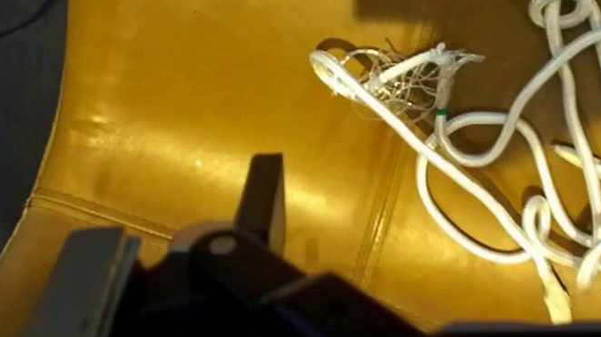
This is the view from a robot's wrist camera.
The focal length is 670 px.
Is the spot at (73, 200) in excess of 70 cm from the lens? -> no
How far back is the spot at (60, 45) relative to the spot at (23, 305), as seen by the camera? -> Looks like 89.8 cm.
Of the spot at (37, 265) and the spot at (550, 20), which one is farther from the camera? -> The more distant is the spot at (37, 265).
